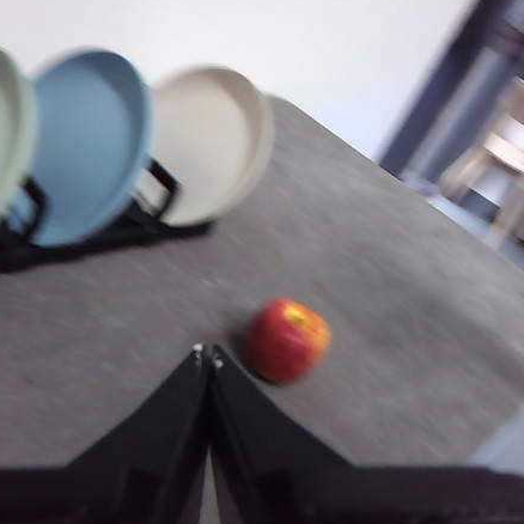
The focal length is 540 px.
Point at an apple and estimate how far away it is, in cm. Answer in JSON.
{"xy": [287, 337], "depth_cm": 47.6}
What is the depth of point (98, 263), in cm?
55.5
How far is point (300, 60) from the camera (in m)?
1.187
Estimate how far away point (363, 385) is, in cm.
55.3
